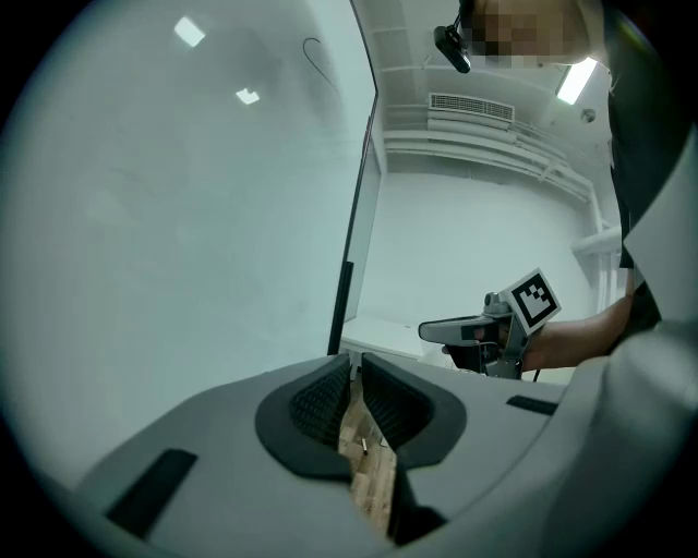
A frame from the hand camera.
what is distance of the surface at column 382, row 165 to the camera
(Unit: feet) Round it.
around 5 feet
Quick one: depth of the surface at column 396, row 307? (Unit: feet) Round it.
around 5 feet
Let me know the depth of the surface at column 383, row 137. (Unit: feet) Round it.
around 5 feet
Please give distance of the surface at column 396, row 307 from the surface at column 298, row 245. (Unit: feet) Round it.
around 5 feet
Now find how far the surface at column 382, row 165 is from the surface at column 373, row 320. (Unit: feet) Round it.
around 6 feet
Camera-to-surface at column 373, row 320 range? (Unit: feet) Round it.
around 5 feet
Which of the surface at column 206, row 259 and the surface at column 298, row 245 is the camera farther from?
the surface at column 298, row 245
